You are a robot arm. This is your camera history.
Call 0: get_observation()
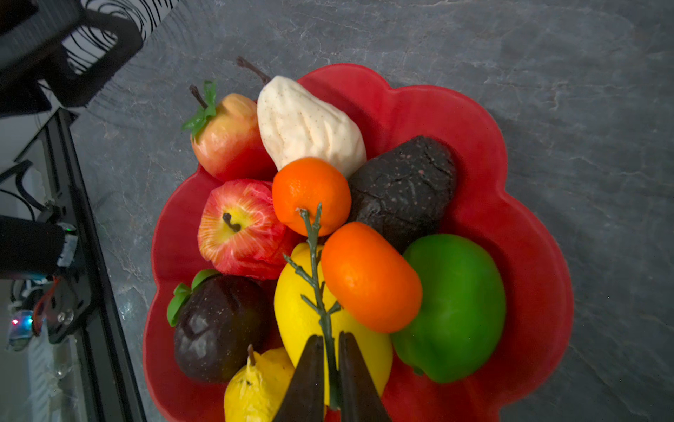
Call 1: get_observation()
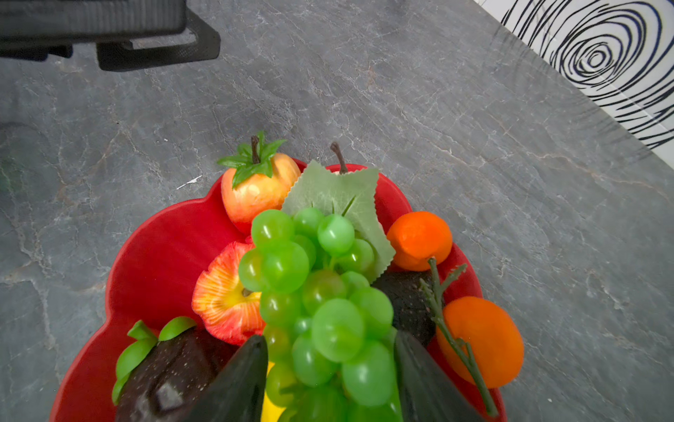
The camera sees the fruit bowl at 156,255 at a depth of 0.167 metres.
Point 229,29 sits 0.339 metres from the camera.
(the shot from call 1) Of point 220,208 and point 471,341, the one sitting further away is point 220,208.
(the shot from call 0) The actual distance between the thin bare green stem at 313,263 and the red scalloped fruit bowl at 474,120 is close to 0.114 metres.
